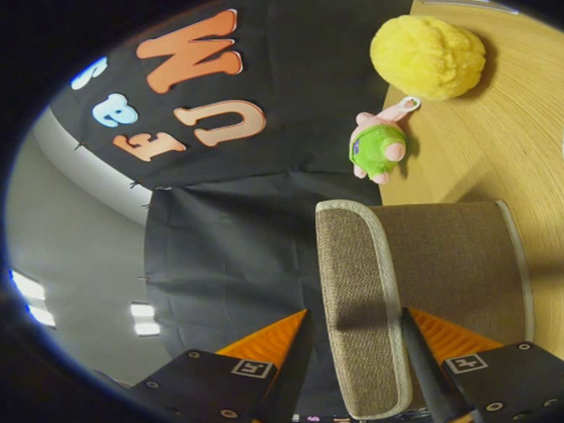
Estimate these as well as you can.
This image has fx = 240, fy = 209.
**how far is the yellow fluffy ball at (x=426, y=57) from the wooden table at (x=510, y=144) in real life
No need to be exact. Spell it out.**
eleven centimetres

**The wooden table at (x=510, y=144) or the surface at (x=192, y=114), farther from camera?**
the surface at (x=192, y=114)

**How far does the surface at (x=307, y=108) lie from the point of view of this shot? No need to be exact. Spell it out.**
sixty-seven centimetres

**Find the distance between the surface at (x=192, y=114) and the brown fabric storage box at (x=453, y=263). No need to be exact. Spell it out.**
seventy-nine centimetres

